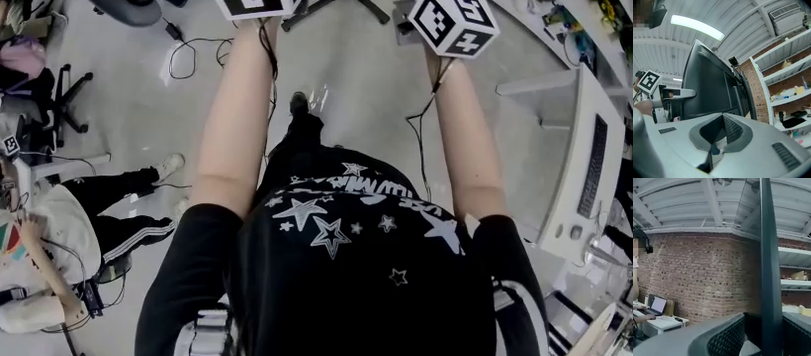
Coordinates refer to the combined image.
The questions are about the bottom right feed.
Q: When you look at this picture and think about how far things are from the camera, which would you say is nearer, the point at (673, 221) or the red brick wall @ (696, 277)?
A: The red brick wall @ (696, 277).
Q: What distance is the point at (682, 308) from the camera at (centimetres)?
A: 183.2 centimetres.
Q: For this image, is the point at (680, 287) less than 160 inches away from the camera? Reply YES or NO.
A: YES.
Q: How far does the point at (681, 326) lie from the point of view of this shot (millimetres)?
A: 1542 millimetres.
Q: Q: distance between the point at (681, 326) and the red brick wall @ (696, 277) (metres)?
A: 0.872 metres.
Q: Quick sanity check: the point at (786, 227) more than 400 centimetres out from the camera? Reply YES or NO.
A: NO.
